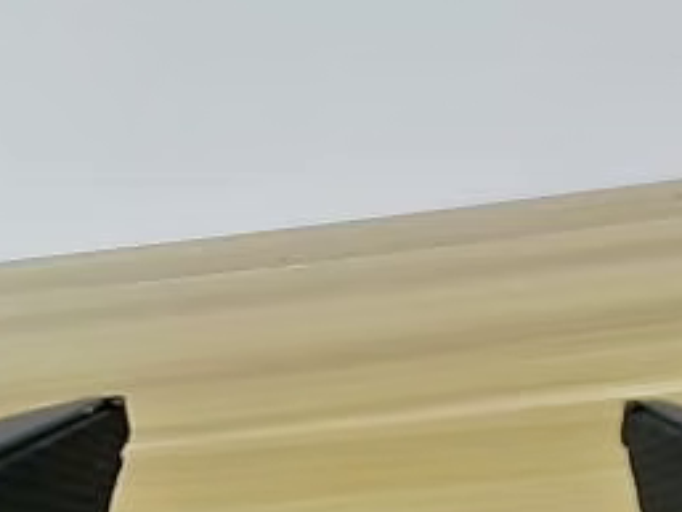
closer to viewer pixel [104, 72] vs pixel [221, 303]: pixel [221, 303]
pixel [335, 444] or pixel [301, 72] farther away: pixel [301, 72]
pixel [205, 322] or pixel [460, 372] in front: pixel [460, 372]
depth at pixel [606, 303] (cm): 39.4
